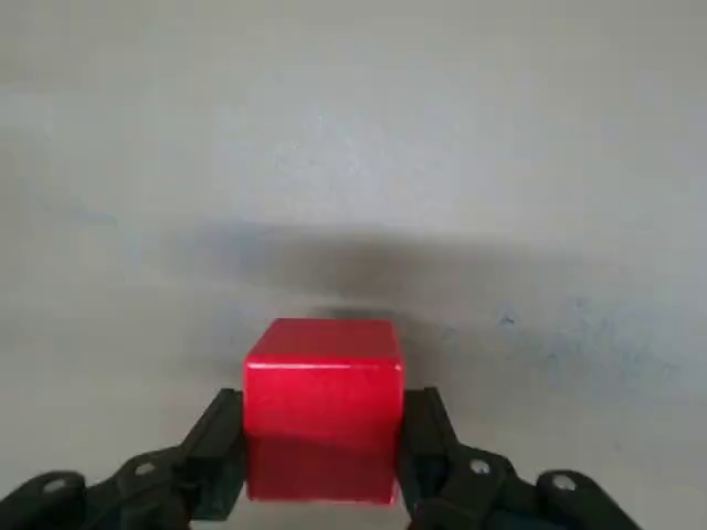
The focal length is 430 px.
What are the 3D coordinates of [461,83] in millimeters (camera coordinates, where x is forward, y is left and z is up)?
(214, -52, 94)

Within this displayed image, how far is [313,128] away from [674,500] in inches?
11.28

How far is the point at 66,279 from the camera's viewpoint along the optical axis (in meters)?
0.234

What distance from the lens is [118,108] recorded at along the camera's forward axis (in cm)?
22.1

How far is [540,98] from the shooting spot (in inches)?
8.41

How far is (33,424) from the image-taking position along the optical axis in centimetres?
24.6

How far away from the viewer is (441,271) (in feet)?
0.742

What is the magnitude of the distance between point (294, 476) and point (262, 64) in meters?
0.191

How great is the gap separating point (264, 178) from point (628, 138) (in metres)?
0.187

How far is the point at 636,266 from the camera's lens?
22.3cm

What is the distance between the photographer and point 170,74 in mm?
218

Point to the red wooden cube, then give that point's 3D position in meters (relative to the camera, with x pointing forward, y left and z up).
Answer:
[323, 406], at (0.121, 0.010, -0.039)

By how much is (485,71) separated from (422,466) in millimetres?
190

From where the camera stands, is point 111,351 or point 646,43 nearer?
point 646,43

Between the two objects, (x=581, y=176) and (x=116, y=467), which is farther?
(x=116, y=467)

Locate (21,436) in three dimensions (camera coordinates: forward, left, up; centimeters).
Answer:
(24.8, 19.6, -9.8)

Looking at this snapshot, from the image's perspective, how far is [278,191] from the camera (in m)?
0.224
